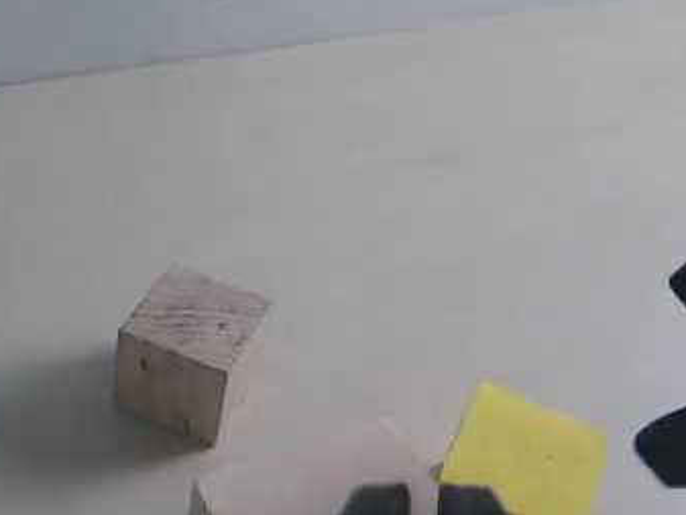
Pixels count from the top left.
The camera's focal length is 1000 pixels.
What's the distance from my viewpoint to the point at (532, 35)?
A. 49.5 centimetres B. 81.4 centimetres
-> B
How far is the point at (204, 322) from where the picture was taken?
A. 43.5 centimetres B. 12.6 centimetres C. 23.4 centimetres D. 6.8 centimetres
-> A
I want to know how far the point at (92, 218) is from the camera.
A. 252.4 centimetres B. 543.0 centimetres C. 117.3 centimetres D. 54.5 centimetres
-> D
